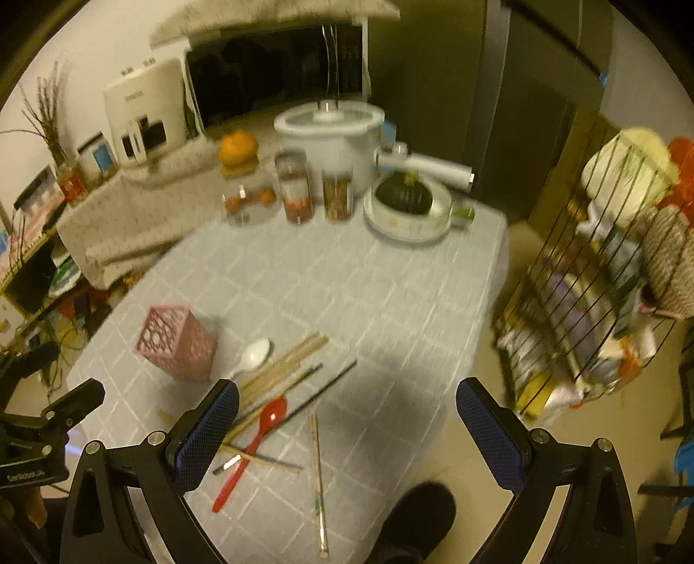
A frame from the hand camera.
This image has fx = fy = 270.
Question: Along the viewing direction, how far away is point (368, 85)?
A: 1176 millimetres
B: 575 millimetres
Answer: B

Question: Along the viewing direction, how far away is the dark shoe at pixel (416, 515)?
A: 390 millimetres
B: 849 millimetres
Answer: A

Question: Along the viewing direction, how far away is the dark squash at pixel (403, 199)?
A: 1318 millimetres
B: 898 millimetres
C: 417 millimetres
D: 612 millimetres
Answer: C

